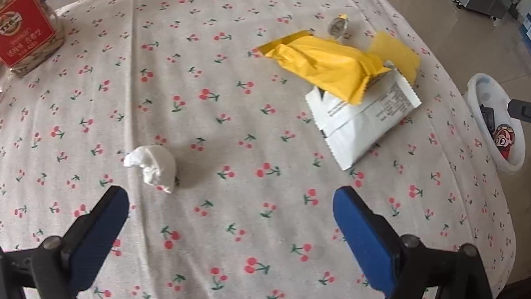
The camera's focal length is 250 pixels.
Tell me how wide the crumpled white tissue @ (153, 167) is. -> Looks like 0.040 meters.
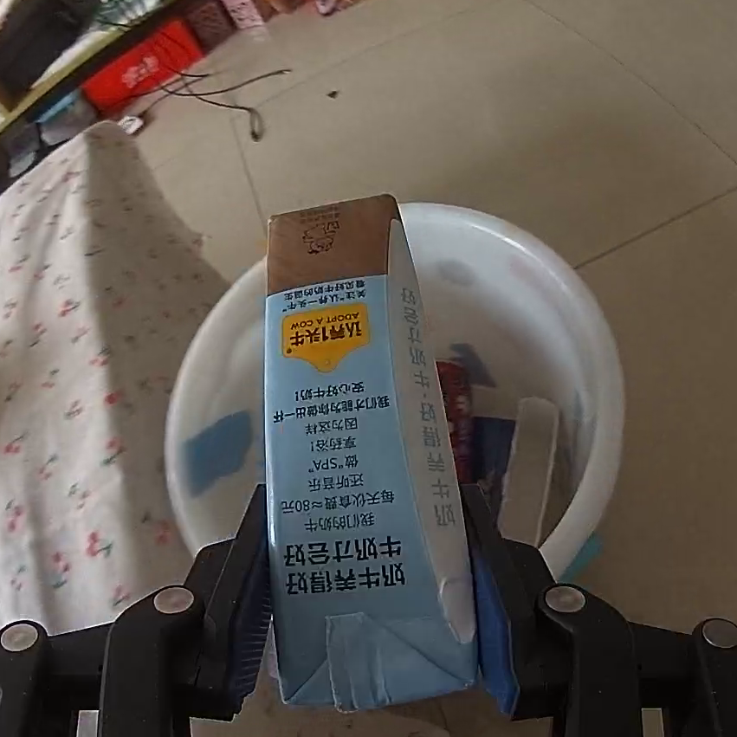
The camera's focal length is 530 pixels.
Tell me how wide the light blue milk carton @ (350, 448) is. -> Looks like 0.038 meters.
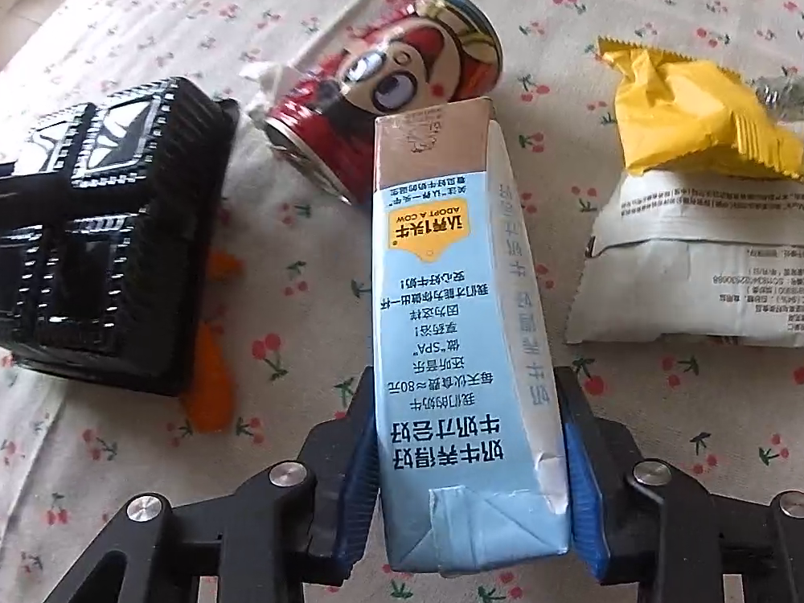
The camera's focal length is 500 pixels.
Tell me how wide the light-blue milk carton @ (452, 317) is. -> Looks like 0.037 meters.
